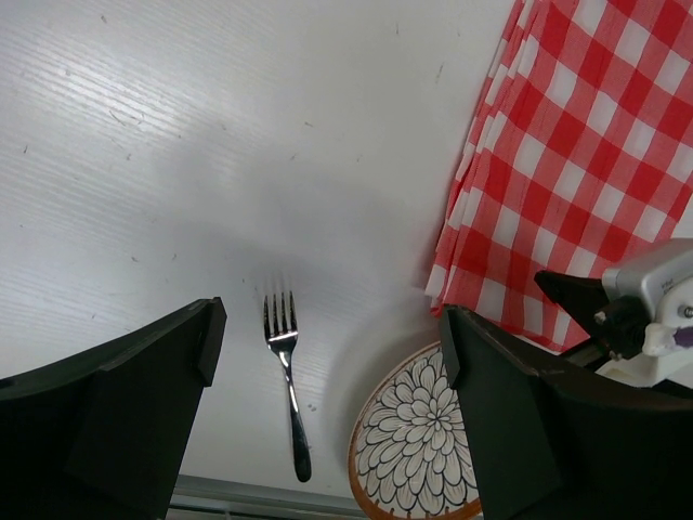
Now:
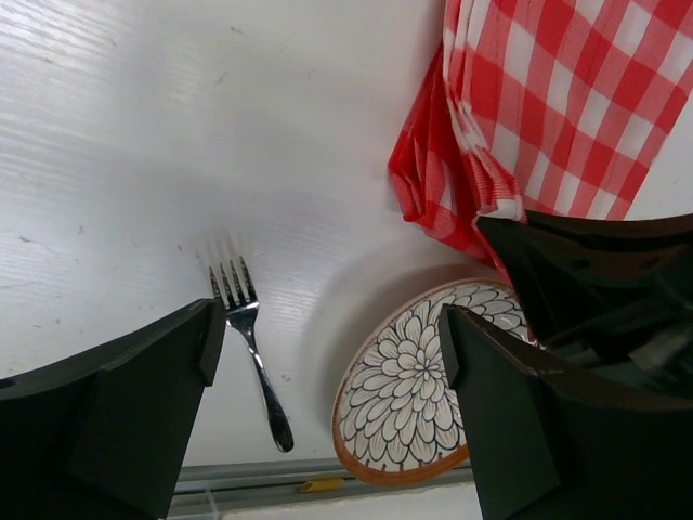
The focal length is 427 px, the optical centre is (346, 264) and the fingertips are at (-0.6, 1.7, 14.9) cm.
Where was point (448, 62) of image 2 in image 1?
[467, 163]
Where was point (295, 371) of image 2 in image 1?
[320, 402]
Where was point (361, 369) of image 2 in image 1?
[378, 408]
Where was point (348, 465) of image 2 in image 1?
[359, 499]
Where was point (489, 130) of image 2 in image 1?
[496, 210]
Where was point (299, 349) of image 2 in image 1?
[326, 382]
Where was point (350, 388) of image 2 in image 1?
[367, 424]
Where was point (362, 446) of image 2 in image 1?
[373, 485]
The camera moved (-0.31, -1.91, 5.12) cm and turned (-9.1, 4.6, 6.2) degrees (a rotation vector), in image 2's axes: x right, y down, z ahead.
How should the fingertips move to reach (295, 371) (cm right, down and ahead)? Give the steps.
In image 1: (320, 402)
Lens distortion: small
Corrected for the turn = (320, 402) rotated by (9.1, -4.6, -6.2) degrees = (298, 335)
Shift in y = 335 - 371 = -36 px
Pixels from centre = 335 - 264 = 71 px
Depth = (focal length * move down - pixels from centre * move ahead) / shift = (427 * (-1.91) - 71 * 5.12) / (-36) = (-815.57 - 363.52) / (-36) = -1179.09 / (-36) = 32.8 cm
Right of the camera = (x - centre x) * depth / focal length = (295 - 346) * 32.8 / 427 = -3.9 cm
Down from the camera = (y - centre y) * depth / focal length = (371 - 264) * 32.8 / 427 = 8.2 cm
From the fingertips = (right, down, depth) - fingertips = (-3.9, 8.2, 32.8) - (-0.6, 1.7, 14.9) = (-3.3, 6.5, 17.9) cm
Between the fingers? no
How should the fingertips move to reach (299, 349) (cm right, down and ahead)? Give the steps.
In image 1: (326, 382)
Lens distortion: small
Corrected for the turn = (326, 382) rotated by (9.1, -4.6, -6.2) degrees = (302, 315)
Shift in y = 315 - 349 = -34 px
Pixels from centre = 315 - 264 = 51 px
Depth = (focal length * move down - pixels from centre * move ahead) / shift = (427 * (-1.91) - 51 * 5.12) / (-34) = (-815.57 - 261.12) / (-34) = -1076.69 / (-34) = 31.7 cm
Right of the camera = (x - centre x) * depth / focal length = (299 - 346) * 31.7 / 427 = -3.5 cm
Down from the camera = (y - centre y) * depth / focal length = (349 - 264) * 31.7 / 427 = 6.3 cm
From the fingertips = (right, down, depth) - fingertips = (-3.5, 6.3, 31.7) - (-0.6, 1.7, 14.9) = (-2.9, 4.6, 16.8) cm
Between the fingers? no
